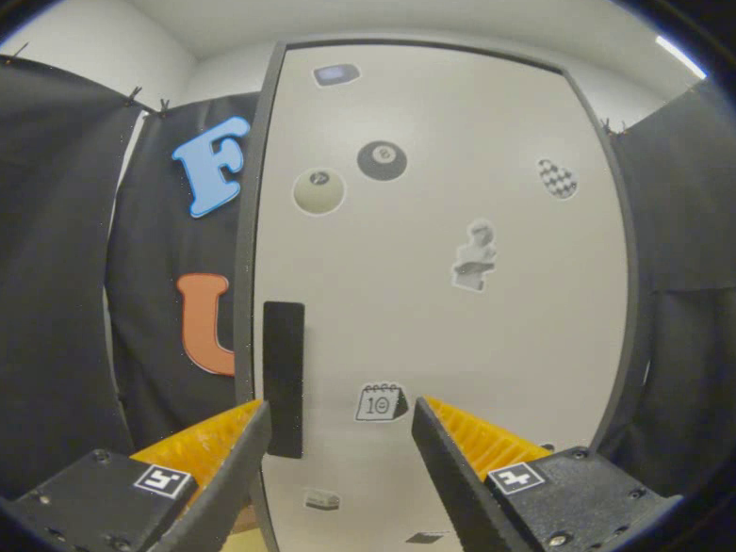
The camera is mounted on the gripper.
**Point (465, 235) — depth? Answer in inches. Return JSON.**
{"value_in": 9.4}

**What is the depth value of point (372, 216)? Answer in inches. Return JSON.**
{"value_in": 9.6}

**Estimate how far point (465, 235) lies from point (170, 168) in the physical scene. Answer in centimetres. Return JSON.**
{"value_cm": 102.8}

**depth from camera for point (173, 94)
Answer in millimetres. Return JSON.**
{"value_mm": 1189}

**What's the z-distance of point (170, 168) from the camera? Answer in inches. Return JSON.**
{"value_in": 32.3}

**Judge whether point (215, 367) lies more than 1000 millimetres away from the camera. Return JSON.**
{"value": false}

